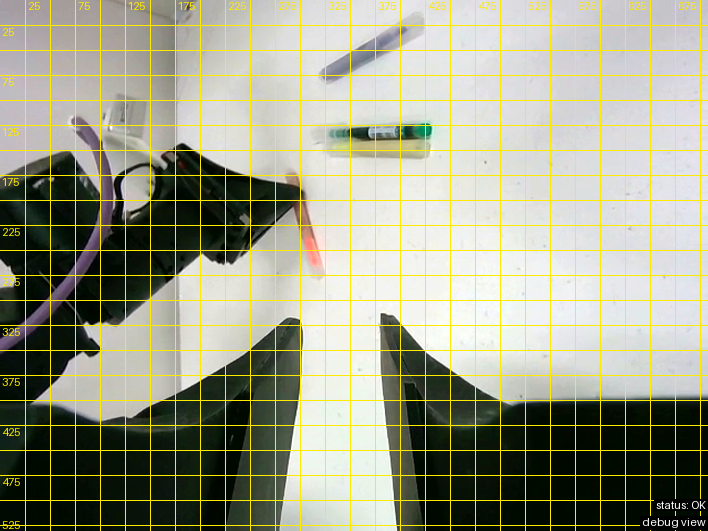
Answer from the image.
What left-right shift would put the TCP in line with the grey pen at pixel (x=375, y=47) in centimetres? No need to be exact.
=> 2 centimetres to the right.
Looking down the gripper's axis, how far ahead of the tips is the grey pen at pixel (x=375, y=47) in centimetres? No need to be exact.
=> About 27 centimetres.
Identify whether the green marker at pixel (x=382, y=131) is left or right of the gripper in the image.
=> Right.
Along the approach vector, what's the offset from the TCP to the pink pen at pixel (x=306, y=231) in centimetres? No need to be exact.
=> About 23 centimetres.
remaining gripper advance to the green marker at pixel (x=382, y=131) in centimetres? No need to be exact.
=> About 22 centimetres.
